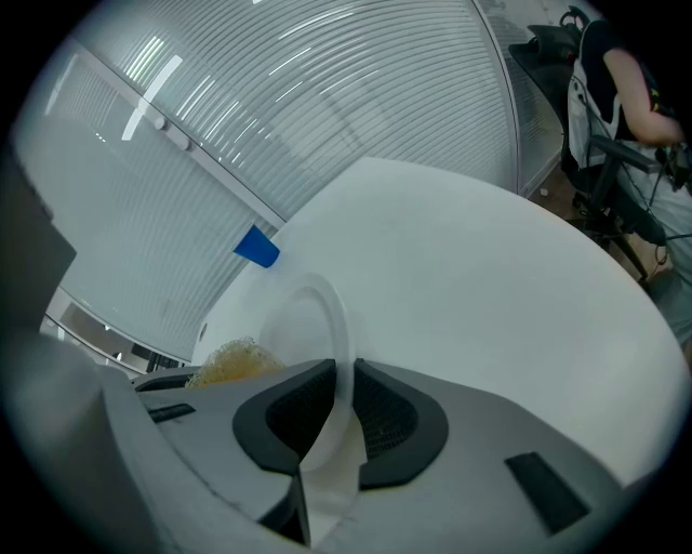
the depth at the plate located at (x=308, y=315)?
About 154 millimeters.
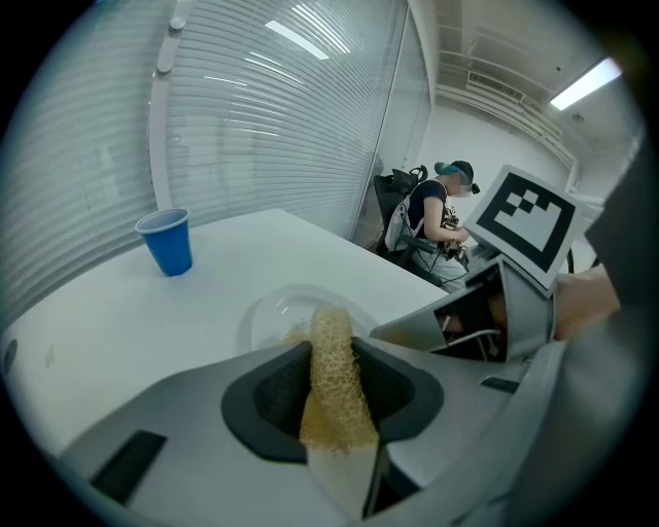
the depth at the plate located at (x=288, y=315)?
About 158 millimeters.
